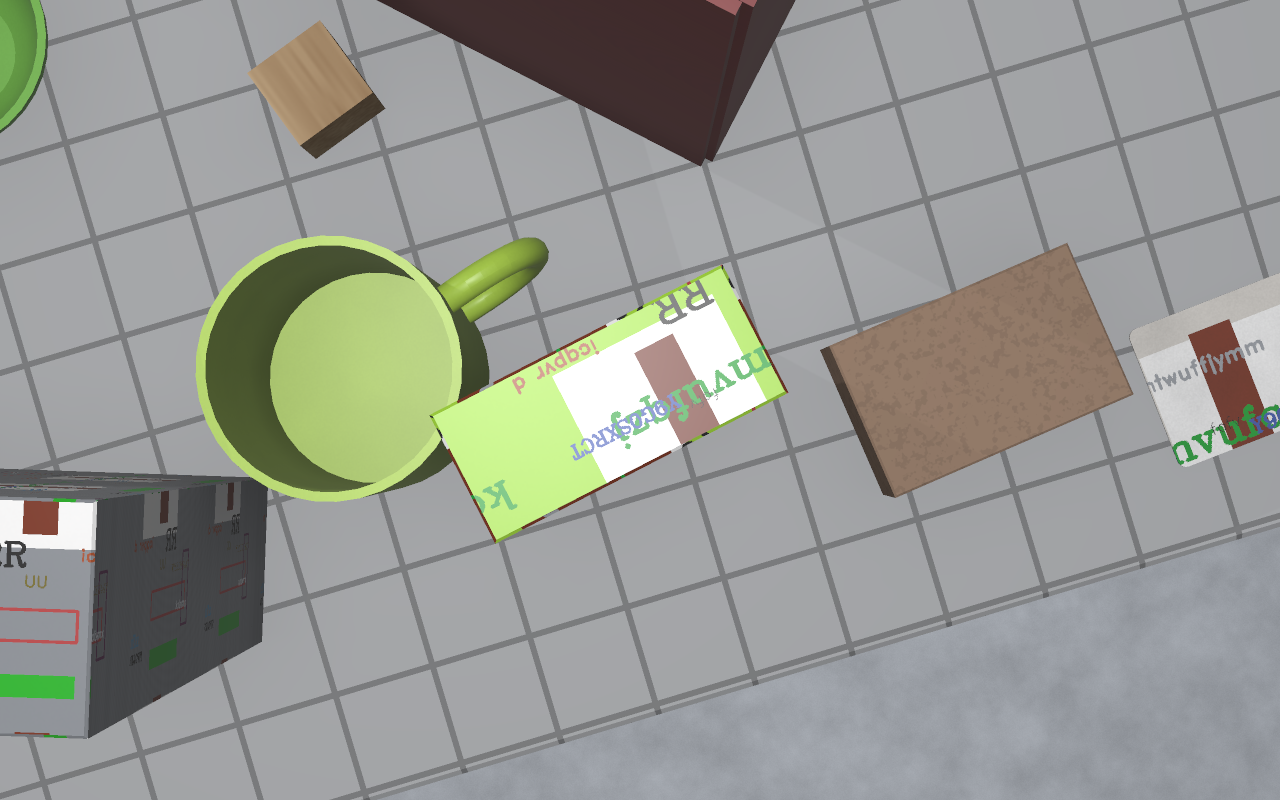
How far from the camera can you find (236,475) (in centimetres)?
66.3

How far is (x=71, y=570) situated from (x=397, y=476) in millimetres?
129

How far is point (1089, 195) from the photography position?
66.5 centimetres

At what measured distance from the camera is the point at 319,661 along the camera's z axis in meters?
0.662

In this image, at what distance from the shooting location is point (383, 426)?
0.659 meters

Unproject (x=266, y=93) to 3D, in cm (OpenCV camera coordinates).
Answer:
(-13.1, -10.7, 63.4)

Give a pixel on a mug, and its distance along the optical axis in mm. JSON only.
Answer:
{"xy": [347, 362], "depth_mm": 660}

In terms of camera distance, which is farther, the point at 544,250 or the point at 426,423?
the point at 426,423

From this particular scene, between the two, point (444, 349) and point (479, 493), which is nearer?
point (479, 493)

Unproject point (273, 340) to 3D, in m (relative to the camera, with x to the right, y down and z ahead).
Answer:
(-0.133, -0.022, 0.654)

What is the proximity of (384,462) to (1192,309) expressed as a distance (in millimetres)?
301

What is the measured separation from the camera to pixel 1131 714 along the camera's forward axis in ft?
5.064

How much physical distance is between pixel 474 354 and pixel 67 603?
19.2cm

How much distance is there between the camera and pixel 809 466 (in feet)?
2.176

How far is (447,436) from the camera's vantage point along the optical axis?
1.545 feet

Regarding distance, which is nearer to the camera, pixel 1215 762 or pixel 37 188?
pixel 37 188

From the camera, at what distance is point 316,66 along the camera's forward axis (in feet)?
2.080

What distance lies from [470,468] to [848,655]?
0.786 ft
